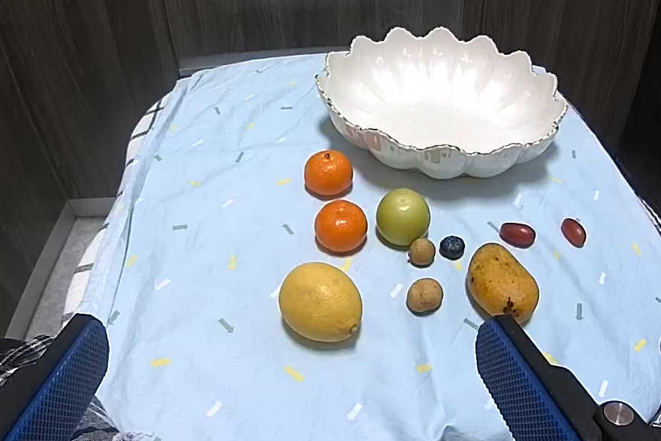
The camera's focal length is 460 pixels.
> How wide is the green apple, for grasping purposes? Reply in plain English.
Side to side, the width of the green apple is about 4.9cm.
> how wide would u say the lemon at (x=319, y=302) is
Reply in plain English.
The breadth of the lemon at (x=319, y=302) is about 5.7cm.
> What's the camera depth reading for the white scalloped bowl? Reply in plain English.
The estimated depth of the white scalloped bowl from the camera is 55.3cm.
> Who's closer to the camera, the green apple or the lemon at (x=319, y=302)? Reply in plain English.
From the camera's viewpoint, the closer of the green apple and the lemon at (x=319, y=302) is the lemon.
